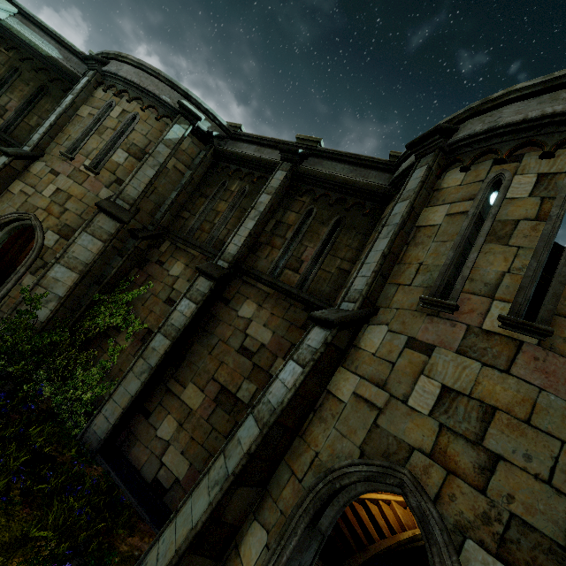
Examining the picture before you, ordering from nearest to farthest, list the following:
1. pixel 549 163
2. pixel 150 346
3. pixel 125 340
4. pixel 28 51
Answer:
pixel 549 163
pixel 150 346
pixel 125 340
pixel 28 51

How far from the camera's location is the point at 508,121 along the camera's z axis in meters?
4.75

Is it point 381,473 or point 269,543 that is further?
point 269,543

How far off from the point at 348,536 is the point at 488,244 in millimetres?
9230

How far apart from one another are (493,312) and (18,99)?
16589mm

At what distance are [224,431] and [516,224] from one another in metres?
6.82

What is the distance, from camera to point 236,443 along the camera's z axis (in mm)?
4777

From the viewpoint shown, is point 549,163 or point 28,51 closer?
point 549,163

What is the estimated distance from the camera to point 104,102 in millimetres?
10008

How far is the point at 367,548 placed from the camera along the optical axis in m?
7.85

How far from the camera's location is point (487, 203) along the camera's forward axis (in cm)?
471

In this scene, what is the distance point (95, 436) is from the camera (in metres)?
6.82

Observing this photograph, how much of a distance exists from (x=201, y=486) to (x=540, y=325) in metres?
5.43

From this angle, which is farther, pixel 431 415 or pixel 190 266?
pixel 190 266

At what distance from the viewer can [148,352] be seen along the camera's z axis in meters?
7.44

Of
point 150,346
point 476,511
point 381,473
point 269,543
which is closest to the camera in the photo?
point 476,511

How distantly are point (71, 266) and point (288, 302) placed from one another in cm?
662

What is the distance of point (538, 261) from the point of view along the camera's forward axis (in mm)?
3688

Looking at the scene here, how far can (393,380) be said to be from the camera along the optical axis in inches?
159

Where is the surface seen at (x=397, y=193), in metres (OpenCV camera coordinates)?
(2.95, -2.31, 7.30)

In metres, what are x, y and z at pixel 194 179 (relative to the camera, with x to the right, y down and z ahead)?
(-3.25, -3.80, 10.35)

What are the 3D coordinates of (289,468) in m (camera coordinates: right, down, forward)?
(0.10, 2.87, 4.39)

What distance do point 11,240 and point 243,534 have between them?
1644cm
